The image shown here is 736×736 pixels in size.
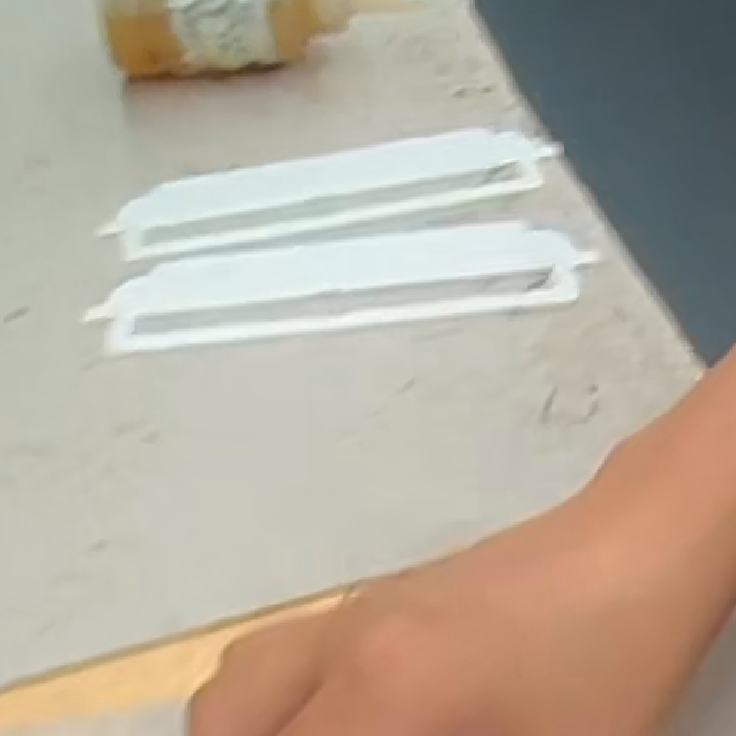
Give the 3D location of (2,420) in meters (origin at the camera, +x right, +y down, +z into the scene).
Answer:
(-0.129, 0.018, 0.401)

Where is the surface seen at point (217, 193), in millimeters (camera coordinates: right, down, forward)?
(-64, -74, 482)

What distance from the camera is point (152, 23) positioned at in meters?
0.51

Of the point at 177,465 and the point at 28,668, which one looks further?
the point at 177,465

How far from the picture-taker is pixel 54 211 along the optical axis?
0.49m

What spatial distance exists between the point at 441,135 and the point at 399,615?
0.29 metres

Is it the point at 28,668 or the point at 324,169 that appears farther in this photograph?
the point at 324,169

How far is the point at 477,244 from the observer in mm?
443

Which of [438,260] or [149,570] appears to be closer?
[149,570]

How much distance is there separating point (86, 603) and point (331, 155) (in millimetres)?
238

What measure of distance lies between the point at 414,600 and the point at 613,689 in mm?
48

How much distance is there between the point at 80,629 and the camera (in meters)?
0.34

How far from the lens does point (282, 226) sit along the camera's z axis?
18.36 inches

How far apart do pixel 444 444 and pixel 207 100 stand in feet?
0.80

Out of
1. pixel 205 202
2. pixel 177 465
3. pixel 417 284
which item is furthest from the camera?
pixel 205 202

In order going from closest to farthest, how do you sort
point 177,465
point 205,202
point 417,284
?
1. point 177,465
2. point 417,284
3. point 205,202

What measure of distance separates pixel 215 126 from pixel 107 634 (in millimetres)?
267

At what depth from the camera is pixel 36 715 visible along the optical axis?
0.32 metres

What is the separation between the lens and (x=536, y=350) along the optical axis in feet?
1.31

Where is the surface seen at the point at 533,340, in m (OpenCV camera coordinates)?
(0.059, -0.010, 0.404)

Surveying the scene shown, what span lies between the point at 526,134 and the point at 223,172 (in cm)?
13.1

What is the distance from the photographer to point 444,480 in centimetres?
36.7

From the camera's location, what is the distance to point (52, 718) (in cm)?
32.2
